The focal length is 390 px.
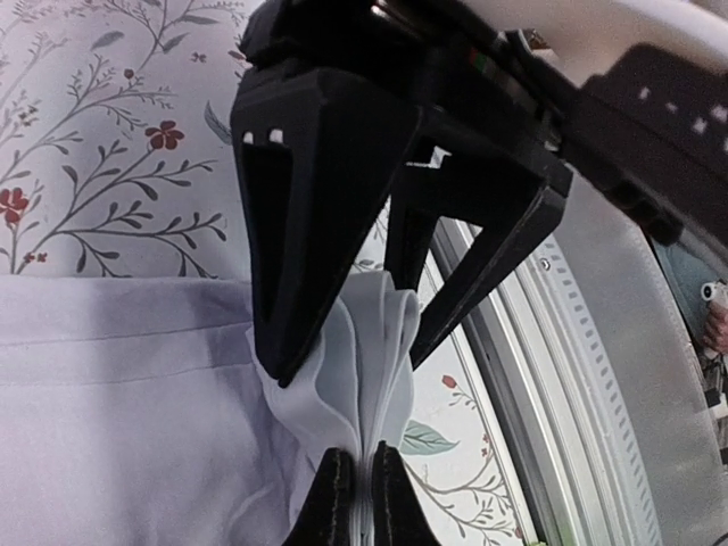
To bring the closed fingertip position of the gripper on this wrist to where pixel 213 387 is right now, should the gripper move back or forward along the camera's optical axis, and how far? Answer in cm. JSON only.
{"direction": "forward", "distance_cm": 1.8}

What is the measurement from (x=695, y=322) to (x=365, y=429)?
873 millimetres

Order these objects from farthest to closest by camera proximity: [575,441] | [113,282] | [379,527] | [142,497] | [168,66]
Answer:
[575,441] → [168,66] → [113,282] → [142,497] → [379,527]

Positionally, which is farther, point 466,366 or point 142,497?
point 466,366

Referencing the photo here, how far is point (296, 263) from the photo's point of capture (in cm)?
8.1

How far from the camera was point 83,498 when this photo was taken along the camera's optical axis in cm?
7.7

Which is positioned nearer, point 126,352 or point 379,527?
point 379,527

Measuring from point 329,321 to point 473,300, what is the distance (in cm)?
4.3

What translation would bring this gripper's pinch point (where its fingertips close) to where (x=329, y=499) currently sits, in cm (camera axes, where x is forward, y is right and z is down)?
(-2.6, -0.7, -0.5)

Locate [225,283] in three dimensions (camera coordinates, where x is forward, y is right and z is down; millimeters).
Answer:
(132, -48, 6)

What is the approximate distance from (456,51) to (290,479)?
0.124 m

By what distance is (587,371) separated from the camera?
0.774 feet

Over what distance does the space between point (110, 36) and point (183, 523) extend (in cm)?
23.0

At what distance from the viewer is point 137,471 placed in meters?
0.086

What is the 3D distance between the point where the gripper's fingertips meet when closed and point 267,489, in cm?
3.4

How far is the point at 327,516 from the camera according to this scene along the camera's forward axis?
0.205 ft

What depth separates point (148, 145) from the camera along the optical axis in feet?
0.469

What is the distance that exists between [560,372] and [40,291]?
26.9cm

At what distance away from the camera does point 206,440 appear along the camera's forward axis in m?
0.101

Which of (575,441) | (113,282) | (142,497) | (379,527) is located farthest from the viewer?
(575,441)

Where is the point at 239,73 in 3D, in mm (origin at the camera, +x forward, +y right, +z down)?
(195, -69, -111)

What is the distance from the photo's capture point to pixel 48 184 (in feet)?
0.364

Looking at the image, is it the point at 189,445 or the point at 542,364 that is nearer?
the point at 189,445

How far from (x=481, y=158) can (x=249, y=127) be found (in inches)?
2.40

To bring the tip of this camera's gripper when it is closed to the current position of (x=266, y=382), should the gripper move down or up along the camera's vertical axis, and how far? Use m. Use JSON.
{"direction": "up", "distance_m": 0.019}

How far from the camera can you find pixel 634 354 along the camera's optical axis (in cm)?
30.3

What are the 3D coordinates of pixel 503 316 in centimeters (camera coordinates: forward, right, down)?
(21.2, 8.2, 2.8)
